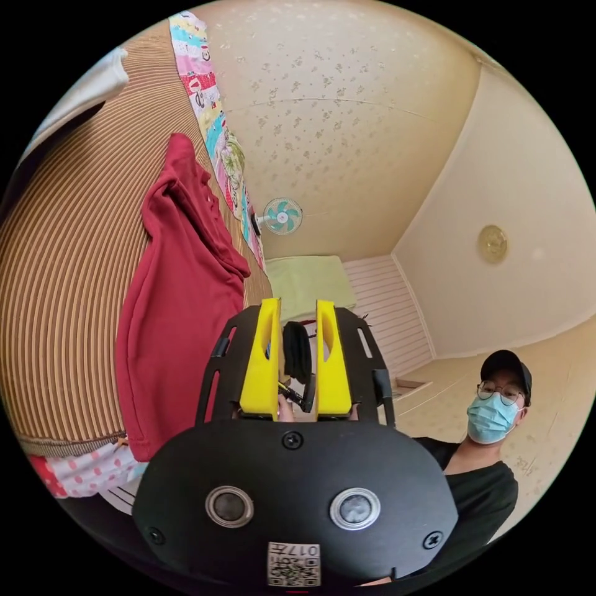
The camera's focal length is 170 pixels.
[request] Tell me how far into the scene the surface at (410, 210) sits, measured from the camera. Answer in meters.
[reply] Maybe 2.4 meters.
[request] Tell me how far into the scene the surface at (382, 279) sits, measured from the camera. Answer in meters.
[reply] Maybe 3.5 meters.
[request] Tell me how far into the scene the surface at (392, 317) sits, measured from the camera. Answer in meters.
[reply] Maybe 3.3 meters.
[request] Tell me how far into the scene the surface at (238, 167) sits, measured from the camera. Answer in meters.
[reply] Maybe 1.0 meters.
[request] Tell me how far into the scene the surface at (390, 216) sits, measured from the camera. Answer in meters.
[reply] Maybe 2.4 meters.
